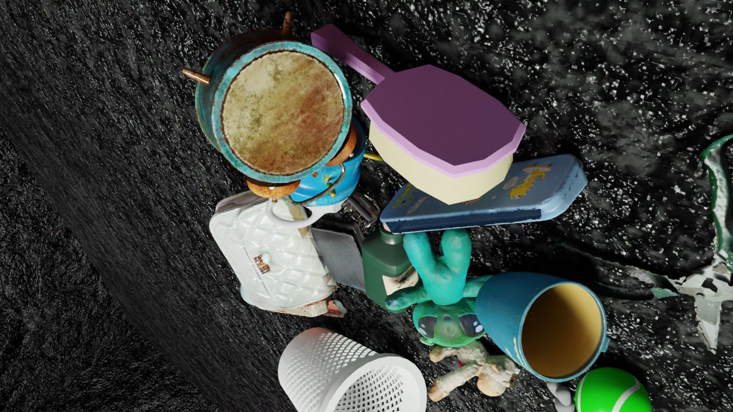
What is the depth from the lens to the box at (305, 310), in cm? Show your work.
Edge pixels: (272, 311), (346, 311)
Actual span across the view ≈ 13.0 cm
Span in the image = 346 - 272 = 74 px
Focal length ≈ 530 px
Depth = focal length × actual span / span in the image = 530 × 13.0 / 74 = 93.1 cm
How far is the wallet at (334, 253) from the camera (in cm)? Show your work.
Edge pixels: (334, 216), (361, 291)
Actual span across the view ≈ 11.0 cm
Span in the image = √((361 - 334)² + (291 - 216)²) = 80 px
Depth = focal length × actual span / span in the image = 530 × 11.0 / 80 = 72.9 cm
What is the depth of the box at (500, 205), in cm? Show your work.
Edge pixels: (380, 217), (587, 180)
Actual span across the view ≈ 18.6 cm
Span in the image = √((587 - 380)² + (217 - 180)²) = 210 px
Depth = focal length × actual span / span in the image = 530 × 18.6 / 210 = 46.9 cm
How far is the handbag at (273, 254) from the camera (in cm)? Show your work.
Edge pixels: (247, 190), (304, 316)
Actual span across the view ≈ 20.3 cm
Span in the image = √((304 - 247)² + (316 - 190)²) = 138 px
Depth = focal length × actual span / span in the image = 530 × 20.3 / 138 = 78.0 cm
